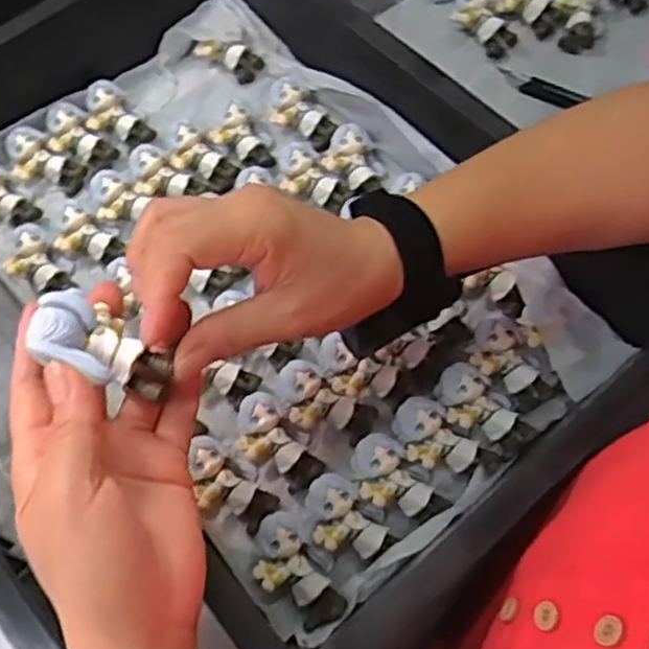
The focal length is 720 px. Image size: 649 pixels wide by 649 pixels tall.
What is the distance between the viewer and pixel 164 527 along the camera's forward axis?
0.279m

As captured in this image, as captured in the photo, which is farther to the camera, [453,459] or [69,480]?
[453,459]

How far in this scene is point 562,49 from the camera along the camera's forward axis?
21.88 inches

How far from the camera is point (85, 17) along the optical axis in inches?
22.45

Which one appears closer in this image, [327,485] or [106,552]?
[106,552]

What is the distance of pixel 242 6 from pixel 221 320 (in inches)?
13.49

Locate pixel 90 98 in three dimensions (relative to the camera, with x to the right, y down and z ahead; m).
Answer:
(-0.176, -0.169, 0.530)

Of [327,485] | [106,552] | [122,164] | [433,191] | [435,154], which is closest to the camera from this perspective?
[106,552]

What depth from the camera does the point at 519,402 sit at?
449mm

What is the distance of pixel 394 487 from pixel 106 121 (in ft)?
1.110

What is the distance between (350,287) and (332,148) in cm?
22.7

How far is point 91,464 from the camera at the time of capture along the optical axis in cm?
26.1

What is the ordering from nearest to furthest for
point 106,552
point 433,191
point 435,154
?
point 106,552, point 433,191, point 435,154

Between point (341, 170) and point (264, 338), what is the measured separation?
0.762 feet

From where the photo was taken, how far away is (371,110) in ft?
1.671

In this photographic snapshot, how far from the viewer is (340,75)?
506mm

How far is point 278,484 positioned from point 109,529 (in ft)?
0.592

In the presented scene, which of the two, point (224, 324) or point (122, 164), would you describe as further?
point (122, 164)

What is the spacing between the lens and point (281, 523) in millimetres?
395

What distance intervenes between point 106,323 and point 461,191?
0.178 meters

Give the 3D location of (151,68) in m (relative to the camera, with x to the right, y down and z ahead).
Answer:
(-0.136, -0.200, 0.558)

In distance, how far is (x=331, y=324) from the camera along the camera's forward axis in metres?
0.319

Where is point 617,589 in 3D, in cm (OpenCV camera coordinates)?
(10.9, 10.0, 28.2)
